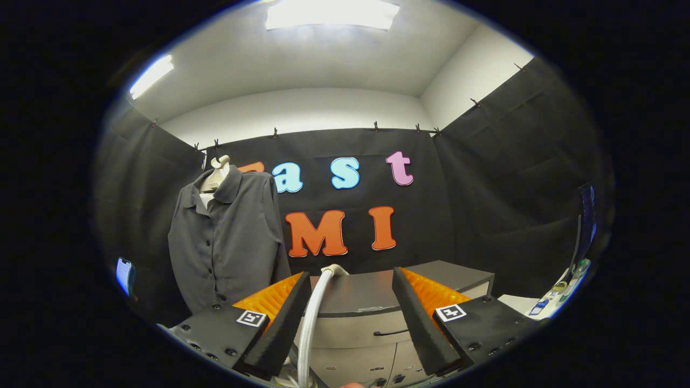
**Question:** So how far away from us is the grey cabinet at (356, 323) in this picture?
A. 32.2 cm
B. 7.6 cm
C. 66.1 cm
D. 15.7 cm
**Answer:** A. 32.2 cm

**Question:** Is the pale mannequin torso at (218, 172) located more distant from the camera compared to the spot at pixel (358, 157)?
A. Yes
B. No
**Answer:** B. No

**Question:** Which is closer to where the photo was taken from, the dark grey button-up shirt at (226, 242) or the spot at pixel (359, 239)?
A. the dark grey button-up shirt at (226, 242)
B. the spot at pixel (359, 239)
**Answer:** A. the dark grey button-up shirt at (226, 242)

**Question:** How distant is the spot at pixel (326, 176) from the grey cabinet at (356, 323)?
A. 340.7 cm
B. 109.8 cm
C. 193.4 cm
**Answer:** B. 109.8 cm

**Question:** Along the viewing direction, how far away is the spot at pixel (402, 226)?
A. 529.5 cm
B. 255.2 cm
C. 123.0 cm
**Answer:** C. 123.0 cm

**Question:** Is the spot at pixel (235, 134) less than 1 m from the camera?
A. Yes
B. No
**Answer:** B. No

